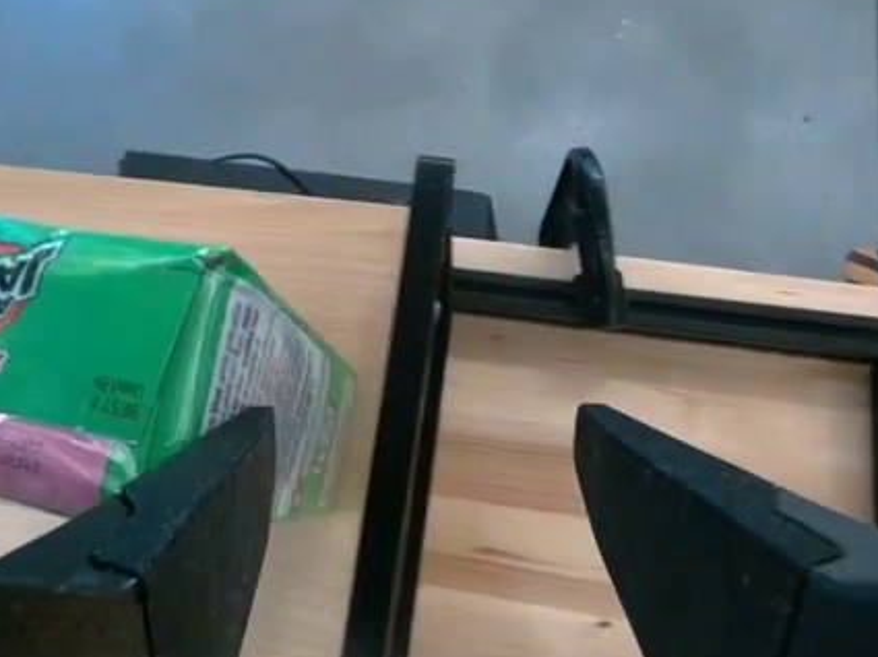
(1) Is the green cereal box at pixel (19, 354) leftwards compared to the claw?
A. No
B. Yes
Solution: B. Yes
(2) From this vantage point, how far off is the green cereal box?
A. 96 mm
B. 412 mm
C. 198 mm
Solution: A. 96 mm
(3) Need the vertical delta between the gripper's pointing axis and the green cereal box in gripper coordinates.
Solution: Up by 17 mm
